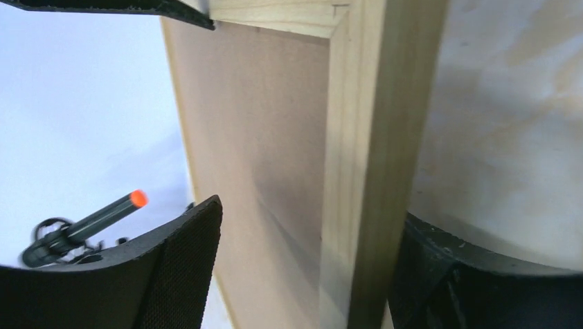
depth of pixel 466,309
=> 66 mm.
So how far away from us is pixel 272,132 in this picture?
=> Estimated at 144 mm.
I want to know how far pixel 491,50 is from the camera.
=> 108 mm, roughly.
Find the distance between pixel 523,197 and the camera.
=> Around 103 mm.
